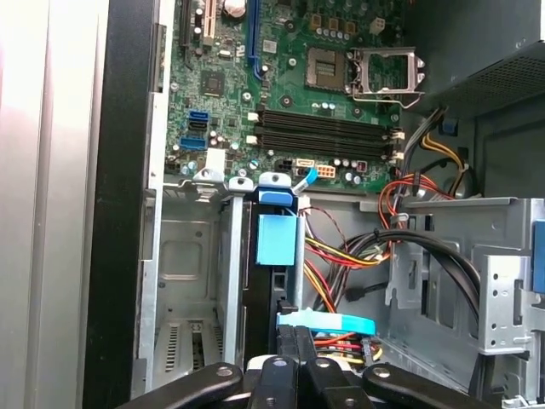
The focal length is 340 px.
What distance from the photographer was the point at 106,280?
0.461 feet

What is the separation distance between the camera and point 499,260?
0.668 feet

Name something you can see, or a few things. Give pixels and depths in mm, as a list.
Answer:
- disk [278, 240]: 176 mm

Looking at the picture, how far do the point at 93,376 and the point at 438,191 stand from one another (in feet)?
0.994

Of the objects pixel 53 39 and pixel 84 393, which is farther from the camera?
pixel 53 39

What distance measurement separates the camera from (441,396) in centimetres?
9.3

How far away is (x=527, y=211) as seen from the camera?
0.214 metres

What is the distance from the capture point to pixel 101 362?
140 millimetres

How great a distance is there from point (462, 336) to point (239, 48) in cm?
31.1

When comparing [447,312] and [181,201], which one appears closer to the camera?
[181,201]

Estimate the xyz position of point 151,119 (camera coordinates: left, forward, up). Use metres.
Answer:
(0.055, 0.152, 0.041)

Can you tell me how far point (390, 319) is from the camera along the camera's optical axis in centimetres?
35.4

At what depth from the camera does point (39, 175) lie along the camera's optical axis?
0.956ft

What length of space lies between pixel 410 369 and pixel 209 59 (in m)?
0.316

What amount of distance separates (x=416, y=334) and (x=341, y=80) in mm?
256

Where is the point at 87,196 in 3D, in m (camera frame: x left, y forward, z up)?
(0.167, 0.301, 0.011)

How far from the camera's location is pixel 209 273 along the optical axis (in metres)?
0.319
